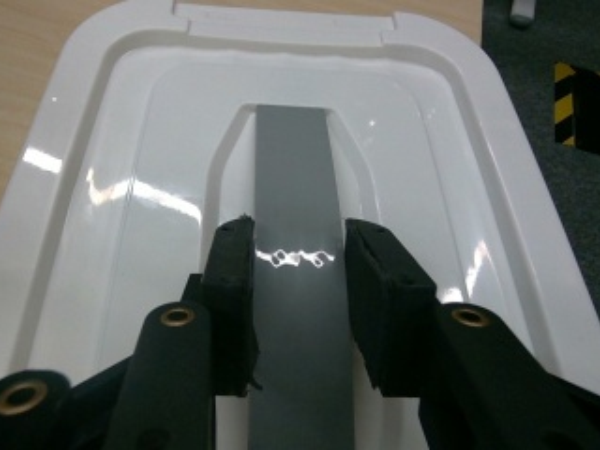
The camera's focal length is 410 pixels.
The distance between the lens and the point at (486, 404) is 5 cm.
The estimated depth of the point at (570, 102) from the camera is 124 cm.
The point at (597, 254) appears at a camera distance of 99 cm.
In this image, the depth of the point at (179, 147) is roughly 18 cm.
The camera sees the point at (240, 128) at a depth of 19 cm.
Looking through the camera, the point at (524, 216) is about 17 cm away.
